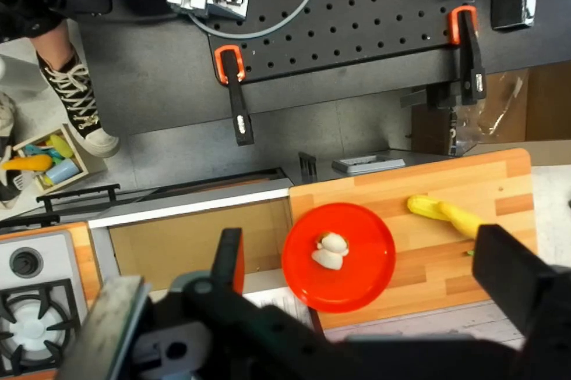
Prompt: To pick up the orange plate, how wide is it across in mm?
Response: Something like 187 mm.

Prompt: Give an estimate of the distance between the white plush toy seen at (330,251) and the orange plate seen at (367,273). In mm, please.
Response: I get 80 mm.

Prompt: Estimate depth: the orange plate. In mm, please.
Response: Close to 714 mm.

